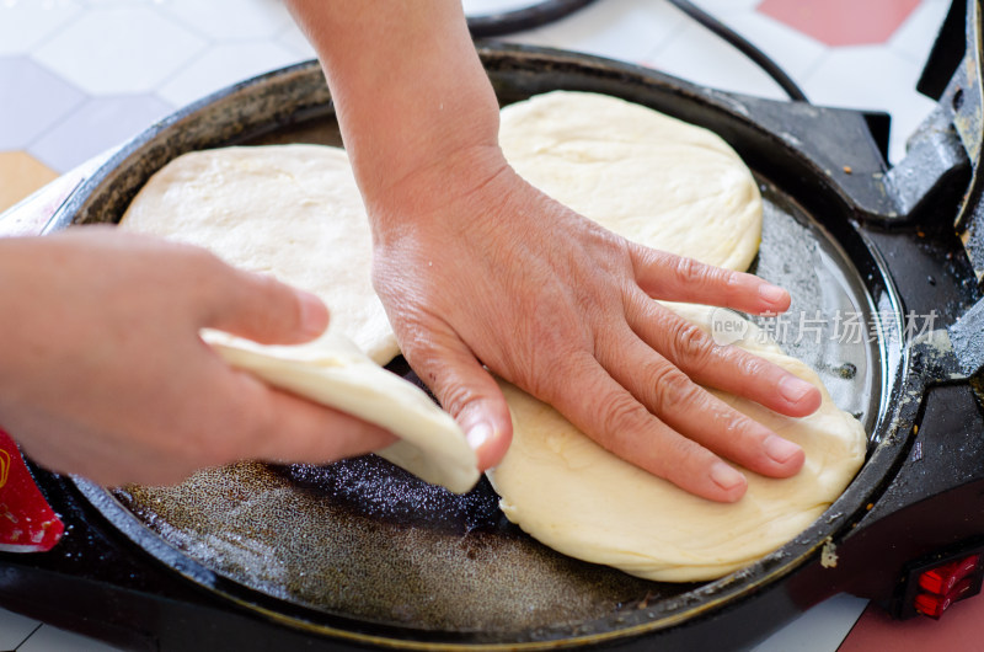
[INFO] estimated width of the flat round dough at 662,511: 0.13 m
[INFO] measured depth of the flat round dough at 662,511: 0.45 m
